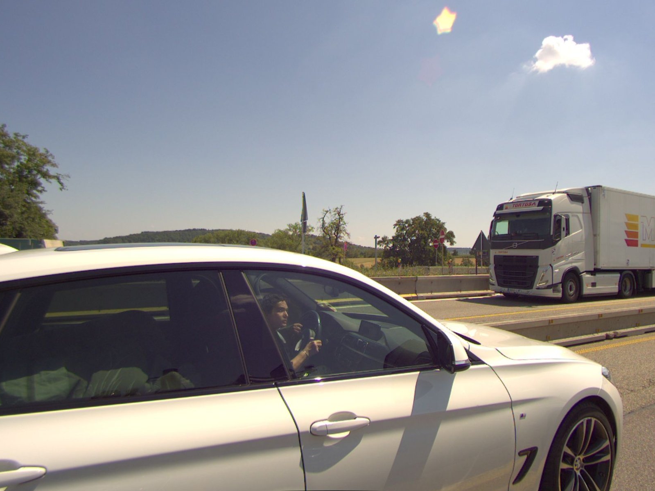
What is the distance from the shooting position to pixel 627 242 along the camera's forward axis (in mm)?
15609

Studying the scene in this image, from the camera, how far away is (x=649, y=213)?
16.5m

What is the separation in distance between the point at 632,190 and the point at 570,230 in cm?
505

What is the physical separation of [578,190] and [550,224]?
165cm

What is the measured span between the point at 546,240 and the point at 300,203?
8.65 meters

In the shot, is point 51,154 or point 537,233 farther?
point 51,154

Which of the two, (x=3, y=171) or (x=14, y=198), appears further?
(x=3, y=171)

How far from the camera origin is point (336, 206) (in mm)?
57421

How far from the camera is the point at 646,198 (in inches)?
647

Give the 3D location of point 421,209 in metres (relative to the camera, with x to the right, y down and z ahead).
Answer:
(17.14, -6.35, 73.34)

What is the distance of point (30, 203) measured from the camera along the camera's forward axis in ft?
135

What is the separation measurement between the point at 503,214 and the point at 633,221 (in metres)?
5.66

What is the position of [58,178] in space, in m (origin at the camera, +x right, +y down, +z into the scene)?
(-30.50, -7.28, 46.36)

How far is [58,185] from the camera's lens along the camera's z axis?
4691 cm

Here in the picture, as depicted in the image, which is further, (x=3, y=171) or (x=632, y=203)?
(x=3, y=171)

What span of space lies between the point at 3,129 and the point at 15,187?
5279 mm

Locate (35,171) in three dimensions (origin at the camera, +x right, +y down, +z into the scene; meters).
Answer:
(-31.81, -7.74, 44.54)

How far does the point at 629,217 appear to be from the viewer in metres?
15.7

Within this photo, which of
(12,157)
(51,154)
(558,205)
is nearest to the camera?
(558,205)

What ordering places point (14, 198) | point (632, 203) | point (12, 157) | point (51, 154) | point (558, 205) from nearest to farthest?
1. point (558, 205)
2. point (632, 203)
3. point (14, 198)
4. point (12, 157)
5. point (51, 154)

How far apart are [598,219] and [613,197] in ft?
3.87

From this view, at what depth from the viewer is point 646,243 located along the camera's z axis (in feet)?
53.8

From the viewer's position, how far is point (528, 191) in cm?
1565
